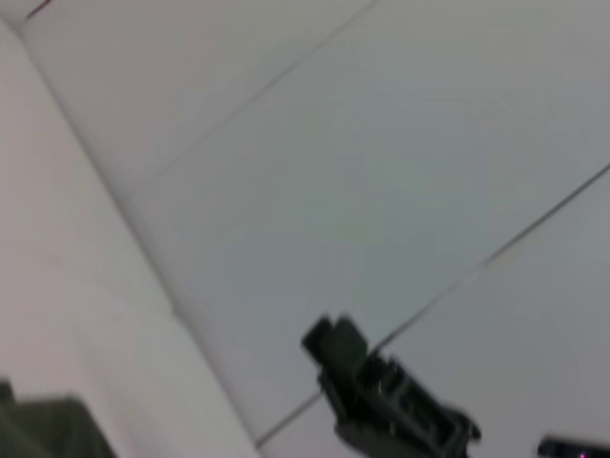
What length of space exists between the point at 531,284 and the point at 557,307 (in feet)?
0.113

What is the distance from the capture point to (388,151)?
2.385 feet

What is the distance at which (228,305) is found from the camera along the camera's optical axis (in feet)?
2.374

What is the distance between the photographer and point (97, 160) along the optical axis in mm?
837

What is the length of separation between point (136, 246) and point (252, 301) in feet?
0.574

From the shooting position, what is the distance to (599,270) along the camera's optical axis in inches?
24.66

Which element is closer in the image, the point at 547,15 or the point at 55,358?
the point at 55,358

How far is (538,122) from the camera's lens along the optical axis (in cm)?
68.8

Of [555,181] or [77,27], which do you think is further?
[77,27]

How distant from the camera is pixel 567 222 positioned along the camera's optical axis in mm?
649

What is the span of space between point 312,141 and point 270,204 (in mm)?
100

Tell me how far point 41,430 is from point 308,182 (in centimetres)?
49.1

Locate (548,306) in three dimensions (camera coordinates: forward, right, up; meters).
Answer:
(0.629, 0.268, -0.079)

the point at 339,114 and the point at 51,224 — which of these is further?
the point at 339,114

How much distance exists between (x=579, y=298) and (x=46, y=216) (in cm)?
54.8

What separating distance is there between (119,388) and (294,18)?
57.5 centimetres

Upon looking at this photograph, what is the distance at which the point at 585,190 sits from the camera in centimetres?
65.5

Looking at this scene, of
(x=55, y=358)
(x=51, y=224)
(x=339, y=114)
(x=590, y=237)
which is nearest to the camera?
(x=55, y=358)

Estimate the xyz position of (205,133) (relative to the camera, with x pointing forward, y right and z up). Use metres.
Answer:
(0.803, -0.129, 0.138)

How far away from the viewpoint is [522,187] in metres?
0.672

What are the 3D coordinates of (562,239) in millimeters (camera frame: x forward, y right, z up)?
(645, 291, -7)

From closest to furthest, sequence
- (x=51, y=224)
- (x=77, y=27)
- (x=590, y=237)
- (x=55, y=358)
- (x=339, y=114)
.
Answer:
(x=55, y=358) → (x=51, y=224) → (x=590, y=237) → (x=339, y=114) → (x=77, y=27)

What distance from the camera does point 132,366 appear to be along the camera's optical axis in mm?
495
